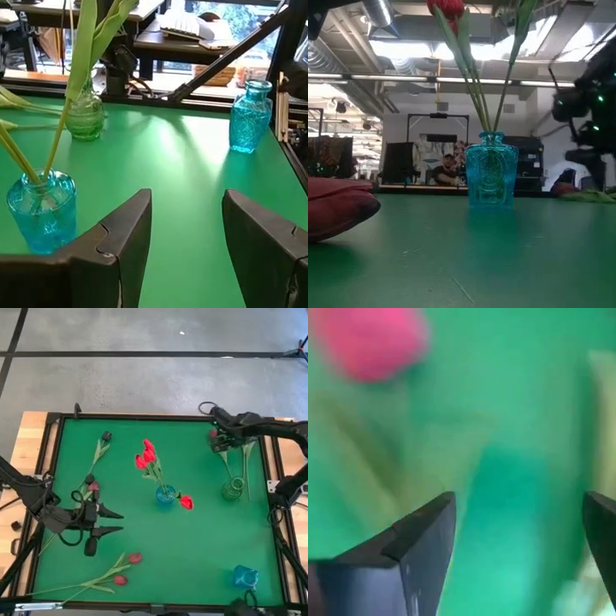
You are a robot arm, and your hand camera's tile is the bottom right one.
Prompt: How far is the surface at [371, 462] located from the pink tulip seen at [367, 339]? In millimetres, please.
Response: The distance is about 51 millimetres.

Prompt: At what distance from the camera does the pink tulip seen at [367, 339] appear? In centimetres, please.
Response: 11.4 centimetres.

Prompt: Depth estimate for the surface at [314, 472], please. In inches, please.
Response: I'd estimate 5.0 inches.

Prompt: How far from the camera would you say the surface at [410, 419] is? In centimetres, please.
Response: Somewhere near 12.8 centimetres.

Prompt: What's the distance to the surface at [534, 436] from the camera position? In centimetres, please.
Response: Approximately 13.4 centimetres.

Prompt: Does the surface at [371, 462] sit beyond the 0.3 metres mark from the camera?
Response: No

